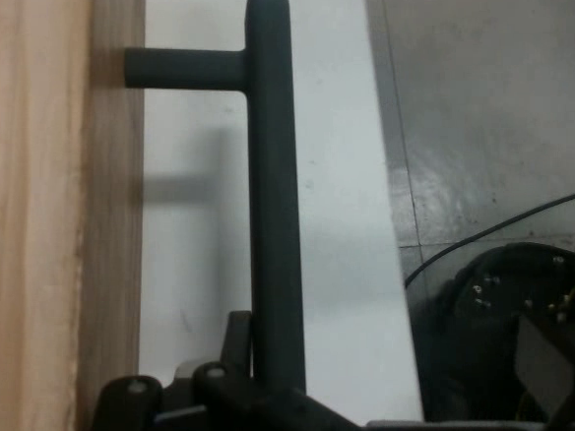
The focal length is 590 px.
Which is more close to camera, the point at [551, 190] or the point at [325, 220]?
point at [325, 220]
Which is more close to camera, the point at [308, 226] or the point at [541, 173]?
point at [308, 226]
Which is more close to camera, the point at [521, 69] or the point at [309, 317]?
point at [309, 317]
